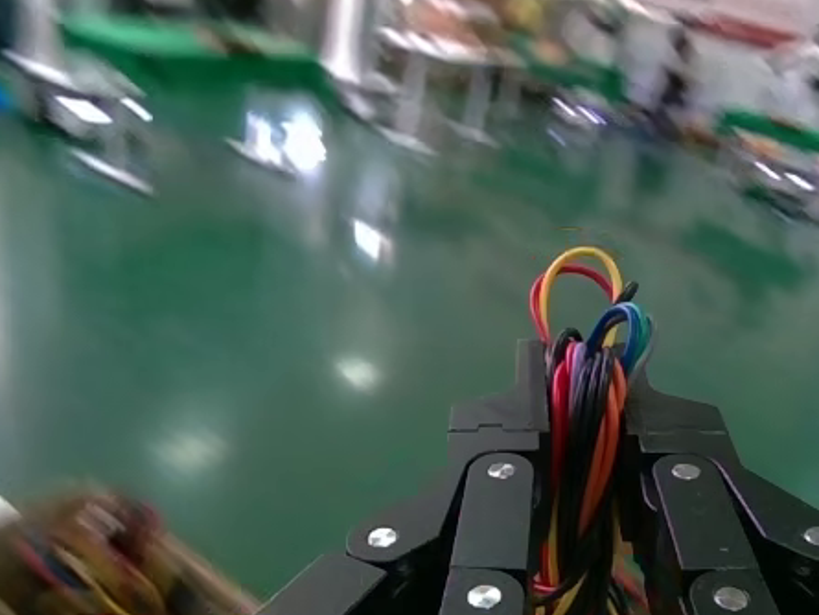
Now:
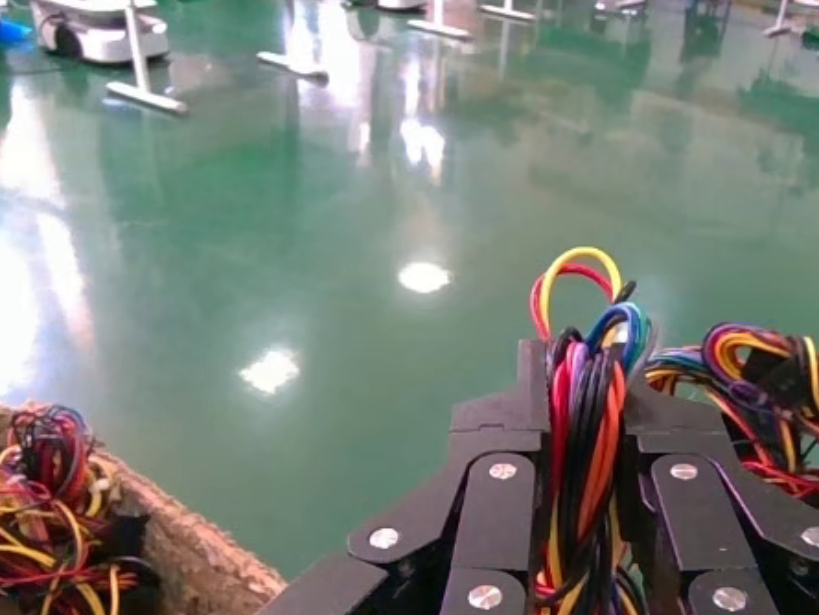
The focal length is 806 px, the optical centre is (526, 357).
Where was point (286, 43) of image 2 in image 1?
[258, 139]
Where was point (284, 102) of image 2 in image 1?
[249, 194]
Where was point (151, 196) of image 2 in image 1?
[111, 270]
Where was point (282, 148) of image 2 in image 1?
[241, 235]
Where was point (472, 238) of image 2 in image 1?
[414, 336]
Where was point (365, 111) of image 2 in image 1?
[326, 210]
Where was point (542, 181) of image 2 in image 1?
[492, 297]
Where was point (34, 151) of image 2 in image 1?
out of view
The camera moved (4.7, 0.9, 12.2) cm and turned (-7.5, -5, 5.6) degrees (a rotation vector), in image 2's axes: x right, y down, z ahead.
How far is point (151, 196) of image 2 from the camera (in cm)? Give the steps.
Match in image 1: (111, 270)
Lens distortion: small
Corrected for the turn = (111, 270) rotated by (7.5, 5, -5.6) degrees = (178, 204)
Shift in x = 178 - 151 = 27 px
Pixels from centre = 178 - 526 = -348 px
Depth = (focal length × move right - pixels from centre × move ahead) / shift = (806 × 4.7 - (-348) × 12.2) / 27 = (3788.2 - (-4245.6)) / 27 = 8033.8 / 27 = 297.5 cm
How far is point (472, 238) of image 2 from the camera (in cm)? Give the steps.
Match in image 1: (414, 336)
Lens distortion: small
Corrected for the turn = (414, 336) rotated by (7.5, 5, -5.6) degrees = (477, 238)
Shift in x = 477 - 472 = 5 px, too small to triangulate
Depth ≈ 284.3 cm
